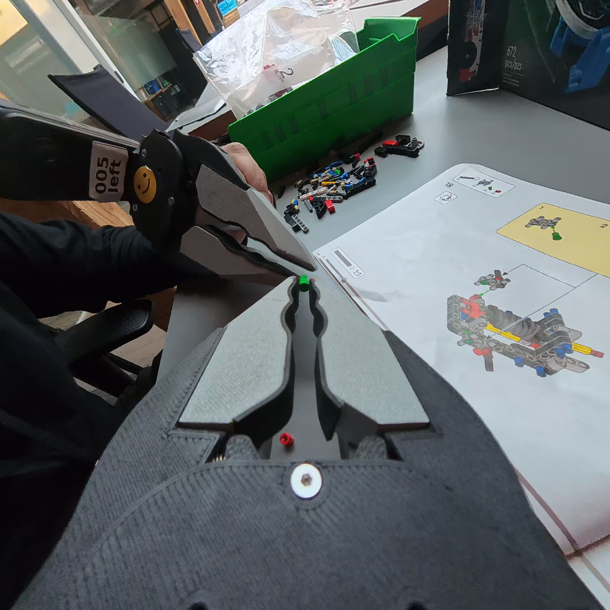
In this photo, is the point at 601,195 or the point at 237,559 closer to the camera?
the point at 237,559

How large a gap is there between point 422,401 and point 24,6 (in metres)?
5.079

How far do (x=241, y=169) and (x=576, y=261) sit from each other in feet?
0.812

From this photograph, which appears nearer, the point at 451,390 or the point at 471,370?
the point at 451,390

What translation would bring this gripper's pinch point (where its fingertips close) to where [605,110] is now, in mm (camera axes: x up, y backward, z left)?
(165, -82, -275)

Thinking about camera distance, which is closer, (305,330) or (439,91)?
(305,330)

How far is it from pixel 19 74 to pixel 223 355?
5.046m

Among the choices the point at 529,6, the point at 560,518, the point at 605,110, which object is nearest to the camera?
the point at 560,518

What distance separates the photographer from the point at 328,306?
10.9cm

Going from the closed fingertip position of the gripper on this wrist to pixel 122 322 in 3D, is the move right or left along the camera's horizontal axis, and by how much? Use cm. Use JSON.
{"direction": "left", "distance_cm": 27.3}

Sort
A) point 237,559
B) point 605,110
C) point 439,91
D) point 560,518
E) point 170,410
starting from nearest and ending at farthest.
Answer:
point 237,559, point 170,410, point 560,518, point 605,110, point 439,91

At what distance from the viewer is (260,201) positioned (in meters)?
0.159

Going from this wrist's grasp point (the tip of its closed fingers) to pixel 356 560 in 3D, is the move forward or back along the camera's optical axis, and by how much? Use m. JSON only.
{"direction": "back", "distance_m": 0.112}

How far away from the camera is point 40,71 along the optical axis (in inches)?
119.61

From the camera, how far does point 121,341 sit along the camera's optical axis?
1.215 ft

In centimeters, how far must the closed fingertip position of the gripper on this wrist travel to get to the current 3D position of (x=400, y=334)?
8.6

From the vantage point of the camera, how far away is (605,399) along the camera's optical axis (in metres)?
0.124

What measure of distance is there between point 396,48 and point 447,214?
0.865 ft

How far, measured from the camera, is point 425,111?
15.41 inches

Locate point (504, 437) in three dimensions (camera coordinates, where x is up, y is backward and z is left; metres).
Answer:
(-0.066, -0.128, -0.100)

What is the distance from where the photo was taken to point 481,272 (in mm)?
196

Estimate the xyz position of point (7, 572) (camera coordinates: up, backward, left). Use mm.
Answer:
(-201, -192, 223)

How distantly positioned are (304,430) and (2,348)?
0.286m

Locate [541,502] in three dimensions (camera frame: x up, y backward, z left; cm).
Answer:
(-8.4, -10.9, -10.1)

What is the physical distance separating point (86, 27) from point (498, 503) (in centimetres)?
579.4

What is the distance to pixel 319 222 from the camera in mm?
324

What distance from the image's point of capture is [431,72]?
47.0 centimetres
